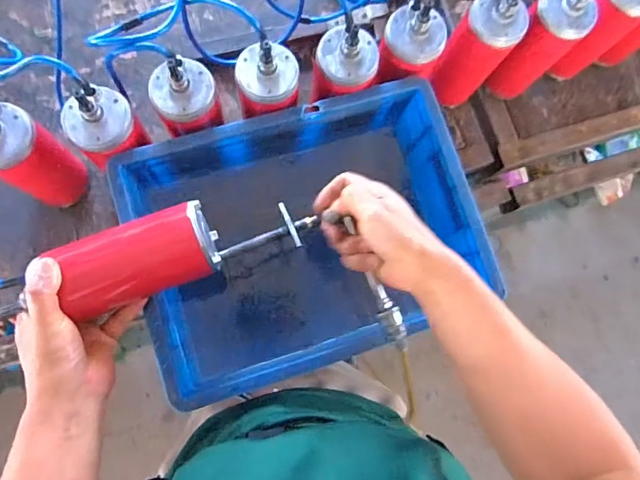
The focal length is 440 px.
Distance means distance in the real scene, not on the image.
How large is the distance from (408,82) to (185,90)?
0.267 metres

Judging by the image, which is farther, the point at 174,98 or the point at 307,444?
the point at 174,98

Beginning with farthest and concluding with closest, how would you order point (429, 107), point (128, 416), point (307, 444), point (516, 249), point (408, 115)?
point (516, 249) → point (128, 416) → point (408, 115) → point (429, 107) → point (307, 444)

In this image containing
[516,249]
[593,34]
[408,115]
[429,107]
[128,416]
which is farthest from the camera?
[516,249]

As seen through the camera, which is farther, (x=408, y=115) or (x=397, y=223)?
(x=408, y=115)

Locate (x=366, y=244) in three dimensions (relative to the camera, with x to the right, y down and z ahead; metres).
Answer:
(0.047, 0.005, 0.446)

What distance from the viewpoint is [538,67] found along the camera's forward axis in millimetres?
670

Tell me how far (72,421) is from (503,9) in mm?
637

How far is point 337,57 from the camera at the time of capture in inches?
20.59

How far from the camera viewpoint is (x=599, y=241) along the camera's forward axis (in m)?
1.532

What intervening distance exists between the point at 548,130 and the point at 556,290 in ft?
2.806

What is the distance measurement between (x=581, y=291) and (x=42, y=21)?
162.2cm

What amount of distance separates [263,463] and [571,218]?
1.495 metres

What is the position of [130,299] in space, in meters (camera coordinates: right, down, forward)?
(-0.202, 0.063, 0.466)

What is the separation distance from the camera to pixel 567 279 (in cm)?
150.5

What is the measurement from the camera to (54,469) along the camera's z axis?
36.1cm

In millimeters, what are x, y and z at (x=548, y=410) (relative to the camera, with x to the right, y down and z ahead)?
(196, 147, 384)

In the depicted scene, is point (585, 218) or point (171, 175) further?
point (585, 218)

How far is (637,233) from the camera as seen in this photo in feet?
5.040

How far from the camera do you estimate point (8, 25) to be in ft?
2.138

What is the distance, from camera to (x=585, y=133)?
733 mm

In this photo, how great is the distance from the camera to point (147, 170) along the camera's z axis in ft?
1.795

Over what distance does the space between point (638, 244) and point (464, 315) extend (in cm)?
147.0
